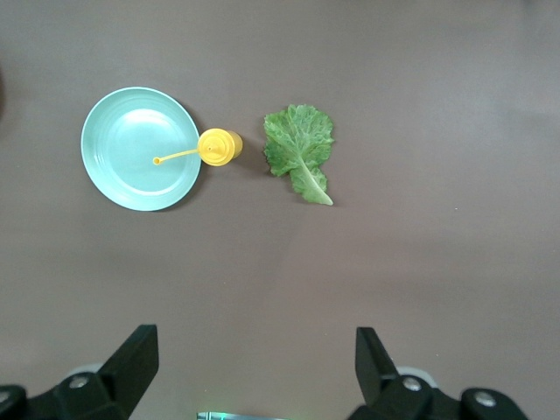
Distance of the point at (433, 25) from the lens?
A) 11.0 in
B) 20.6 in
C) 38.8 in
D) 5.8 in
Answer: B)
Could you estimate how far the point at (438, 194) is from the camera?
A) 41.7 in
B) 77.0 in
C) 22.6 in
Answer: C)
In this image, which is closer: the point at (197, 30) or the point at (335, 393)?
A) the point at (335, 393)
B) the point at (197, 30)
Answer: B)
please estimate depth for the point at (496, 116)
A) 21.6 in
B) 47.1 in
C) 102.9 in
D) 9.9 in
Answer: A)
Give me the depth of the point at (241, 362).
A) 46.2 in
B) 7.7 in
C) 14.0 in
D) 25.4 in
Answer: D)
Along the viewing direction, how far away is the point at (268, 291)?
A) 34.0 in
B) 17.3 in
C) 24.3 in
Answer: C)
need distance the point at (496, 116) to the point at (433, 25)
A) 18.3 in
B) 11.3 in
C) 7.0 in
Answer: C)
